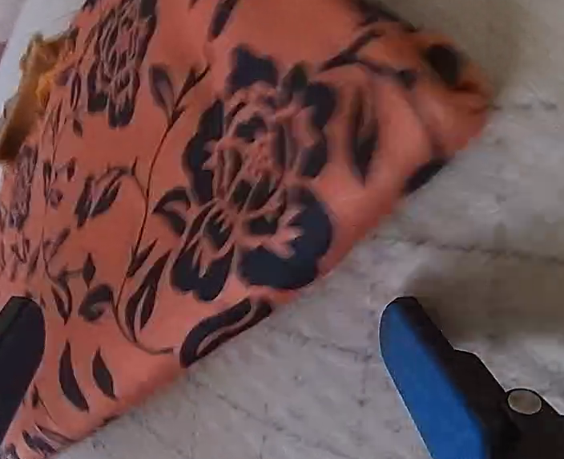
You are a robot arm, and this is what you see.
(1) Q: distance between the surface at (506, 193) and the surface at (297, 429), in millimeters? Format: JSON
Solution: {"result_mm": 94}
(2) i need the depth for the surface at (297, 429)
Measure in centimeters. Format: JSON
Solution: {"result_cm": 14.8}
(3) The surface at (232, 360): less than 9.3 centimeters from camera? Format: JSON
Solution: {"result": false}
